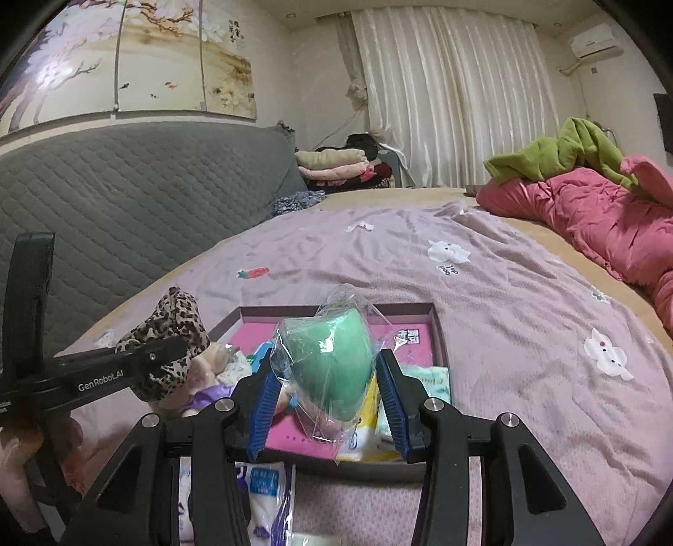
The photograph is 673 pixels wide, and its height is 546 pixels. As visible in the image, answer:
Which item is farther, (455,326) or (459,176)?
(459,176)

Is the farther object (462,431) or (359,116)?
(359,116)

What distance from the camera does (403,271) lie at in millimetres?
460

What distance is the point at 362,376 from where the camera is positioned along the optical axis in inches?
4.31

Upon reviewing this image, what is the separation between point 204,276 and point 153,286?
18.1 cm

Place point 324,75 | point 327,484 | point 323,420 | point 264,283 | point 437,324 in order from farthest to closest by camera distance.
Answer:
point 324,75
point 264,283
point 437,324
point 327,484
point 323,420

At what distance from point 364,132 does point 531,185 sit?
220.1cm

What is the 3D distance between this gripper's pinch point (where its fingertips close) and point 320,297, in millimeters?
308

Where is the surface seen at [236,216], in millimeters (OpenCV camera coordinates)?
(-428, -318, 1073)

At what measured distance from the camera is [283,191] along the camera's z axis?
4.915 ft

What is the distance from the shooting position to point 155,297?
521mm

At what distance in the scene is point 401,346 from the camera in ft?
0.985

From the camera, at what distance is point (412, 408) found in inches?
2.94

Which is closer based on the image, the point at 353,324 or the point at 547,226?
the point at 353,324

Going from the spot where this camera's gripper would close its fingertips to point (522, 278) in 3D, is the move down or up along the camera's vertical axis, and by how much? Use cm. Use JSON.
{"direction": "up", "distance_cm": 5.4}

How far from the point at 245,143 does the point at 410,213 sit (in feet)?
3.160

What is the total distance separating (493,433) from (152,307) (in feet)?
2.025

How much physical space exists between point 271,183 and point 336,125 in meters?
1.586

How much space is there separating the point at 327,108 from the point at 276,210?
1813 mm

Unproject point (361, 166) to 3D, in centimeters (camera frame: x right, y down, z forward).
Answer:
(21.2, -87.1, 170.6)

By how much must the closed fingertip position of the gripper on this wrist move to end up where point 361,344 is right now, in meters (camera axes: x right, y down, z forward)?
(0.012, -0.011, -0.016)

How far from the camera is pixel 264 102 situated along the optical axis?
1658 millimetres

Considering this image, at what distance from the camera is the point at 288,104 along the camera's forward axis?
2.040 m

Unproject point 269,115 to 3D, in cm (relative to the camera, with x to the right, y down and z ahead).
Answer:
(-51.5, -141.8, 174.6)

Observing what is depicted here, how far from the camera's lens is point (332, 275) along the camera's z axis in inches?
18.95

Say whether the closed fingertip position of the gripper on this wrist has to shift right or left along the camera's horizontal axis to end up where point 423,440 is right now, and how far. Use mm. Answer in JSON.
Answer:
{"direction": "right", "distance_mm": 26}

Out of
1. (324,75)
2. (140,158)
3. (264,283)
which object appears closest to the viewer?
(264,283)
